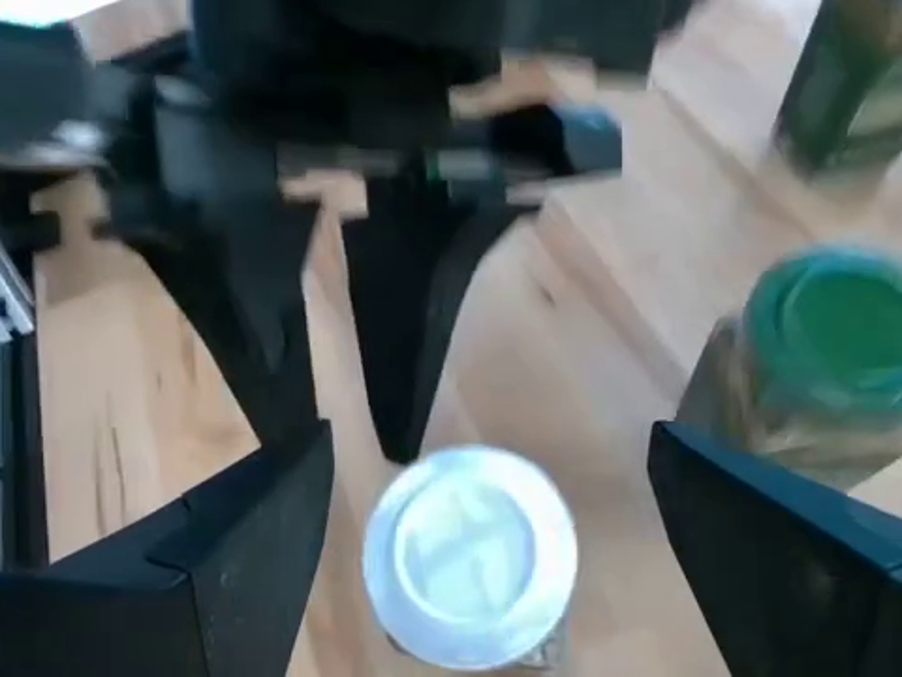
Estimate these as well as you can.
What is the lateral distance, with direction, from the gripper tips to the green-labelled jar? 0.07 m right
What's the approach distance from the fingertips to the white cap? ~0.01 m
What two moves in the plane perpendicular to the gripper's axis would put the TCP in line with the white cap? 0.00 m left and 0.03 m down
